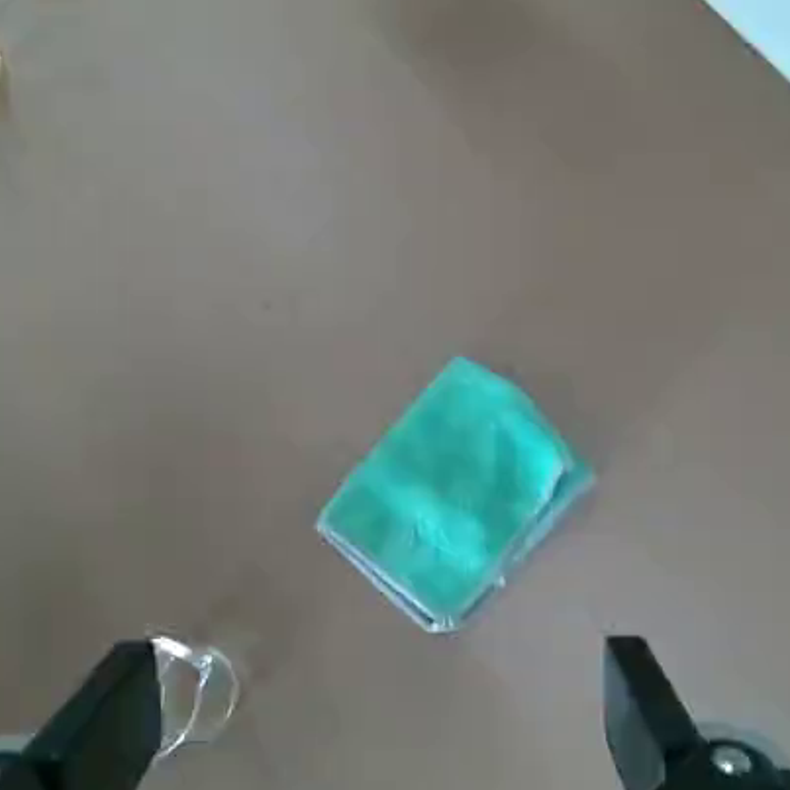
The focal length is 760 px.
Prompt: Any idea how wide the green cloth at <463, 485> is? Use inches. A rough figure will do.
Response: approx. 6in

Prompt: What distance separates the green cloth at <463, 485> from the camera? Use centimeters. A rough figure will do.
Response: approx. 47cm

